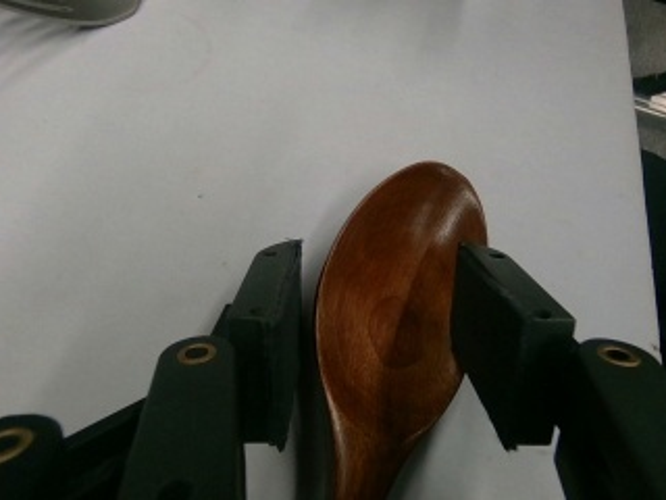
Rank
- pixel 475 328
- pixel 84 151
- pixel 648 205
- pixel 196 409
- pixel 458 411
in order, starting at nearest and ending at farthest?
1. pixel 196 409
2. pixel 475 328
3. pixel 458 411
4. pixel 84 151
5. pixel 648 205

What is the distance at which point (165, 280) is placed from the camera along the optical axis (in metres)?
0.114

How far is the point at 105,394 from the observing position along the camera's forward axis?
10.0 centimetres

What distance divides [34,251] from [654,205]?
0.988 feet

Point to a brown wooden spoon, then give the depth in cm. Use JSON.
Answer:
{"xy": [398, 313], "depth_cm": 9.4}

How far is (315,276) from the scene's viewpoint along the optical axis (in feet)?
0.370

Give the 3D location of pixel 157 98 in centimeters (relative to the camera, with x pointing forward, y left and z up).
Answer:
(14.0, 5.4, 4.7)

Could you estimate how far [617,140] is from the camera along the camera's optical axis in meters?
0.155

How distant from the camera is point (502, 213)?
0.445ft

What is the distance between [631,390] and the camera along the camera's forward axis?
56 mm

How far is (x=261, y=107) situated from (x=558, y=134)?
0.101 m

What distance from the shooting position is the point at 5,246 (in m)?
0.113

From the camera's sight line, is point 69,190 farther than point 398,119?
No

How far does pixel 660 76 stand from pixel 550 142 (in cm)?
126.2

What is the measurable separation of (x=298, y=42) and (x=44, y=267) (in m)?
0.108

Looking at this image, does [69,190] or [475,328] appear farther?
[69,190]

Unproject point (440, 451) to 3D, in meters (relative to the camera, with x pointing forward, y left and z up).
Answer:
(0.103, -0.025, -0.046)

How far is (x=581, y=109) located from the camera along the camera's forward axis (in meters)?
0.160
